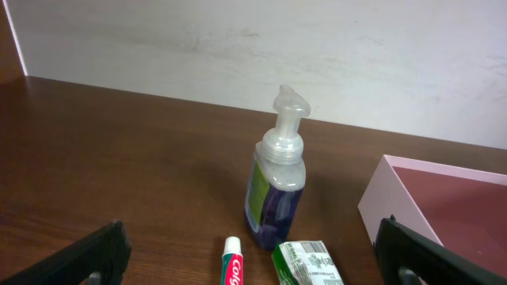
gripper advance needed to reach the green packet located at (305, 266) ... 9 centimeters
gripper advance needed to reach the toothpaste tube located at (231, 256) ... 10 centimeters
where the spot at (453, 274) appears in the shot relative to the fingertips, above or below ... below
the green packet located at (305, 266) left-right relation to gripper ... right
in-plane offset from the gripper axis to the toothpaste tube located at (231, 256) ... 2 centimeters left, then 14 centimeters down
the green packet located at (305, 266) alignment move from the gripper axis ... 5 centimeters right, then 14 centimeters down
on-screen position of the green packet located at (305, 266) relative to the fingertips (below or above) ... below
